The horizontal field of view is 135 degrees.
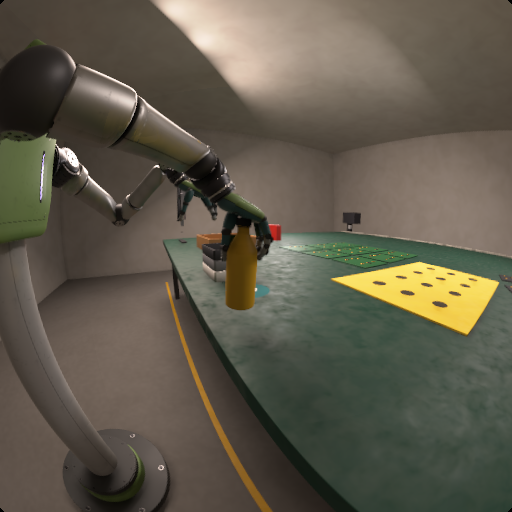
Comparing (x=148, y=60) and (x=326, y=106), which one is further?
(x=326, y=106)

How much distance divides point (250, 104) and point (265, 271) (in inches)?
129.41

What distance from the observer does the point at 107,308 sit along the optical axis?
7.268 feet

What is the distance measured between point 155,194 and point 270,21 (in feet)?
11.689

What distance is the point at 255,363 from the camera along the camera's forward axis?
369 millimetres

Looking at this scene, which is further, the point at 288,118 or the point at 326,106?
the point at 288,118

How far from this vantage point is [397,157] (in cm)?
391.4

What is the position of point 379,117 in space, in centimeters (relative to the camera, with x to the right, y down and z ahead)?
(226.2, -253.7, 294.5)

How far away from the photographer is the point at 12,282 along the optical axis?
0.265m

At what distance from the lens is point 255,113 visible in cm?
338.0

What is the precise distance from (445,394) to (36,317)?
0.892 metres

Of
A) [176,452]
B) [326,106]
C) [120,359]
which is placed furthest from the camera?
[326,106]

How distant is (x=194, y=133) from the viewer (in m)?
3.953

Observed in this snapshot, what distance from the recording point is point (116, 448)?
0.521 m

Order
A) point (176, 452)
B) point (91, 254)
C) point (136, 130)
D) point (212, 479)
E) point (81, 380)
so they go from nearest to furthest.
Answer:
point (136, 130) < point (212, 479) < point (176, 452) < point (81, 380) < point (91, 254)

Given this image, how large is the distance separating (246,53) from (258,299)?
2644mm

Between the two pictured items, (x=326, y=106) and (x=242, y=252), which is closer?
(x=242, y=252)

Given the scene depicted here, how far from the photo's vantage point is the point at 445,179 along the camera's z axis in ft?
9.784

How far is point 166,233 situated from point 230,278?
406.1cm

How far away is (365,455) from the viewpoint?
15.6 centimetres

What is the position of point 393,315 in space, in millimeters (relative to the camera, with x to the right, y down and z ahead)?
(396, 171, 521)

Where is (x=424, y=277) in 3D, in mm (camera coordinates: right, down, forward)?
(823, 105, 832)

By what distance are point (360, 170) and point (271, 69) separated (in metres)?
3.902
